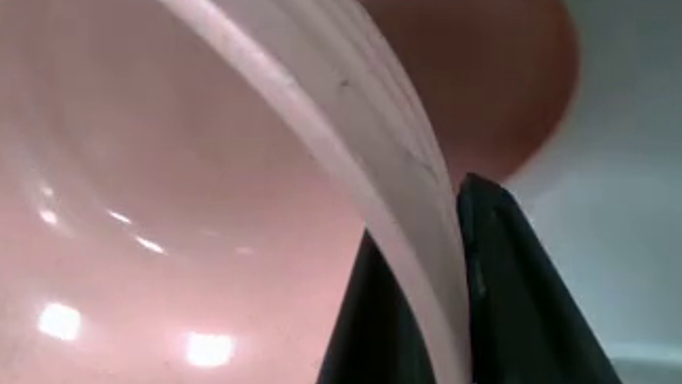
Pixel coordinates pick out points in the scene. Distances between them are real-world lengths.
The direct distance between point (621, 133) and point (9, 123) works out to 21.7 centimeters.
Between point (545, 290) and point (621, 133), the one that comes first in depth is point (545, 290).
The z-distance from the camera to point (66, 378) is 16.1 centimeters.
In camera coordinates, point (9, 123) has a depth of 14.9 centimeters.
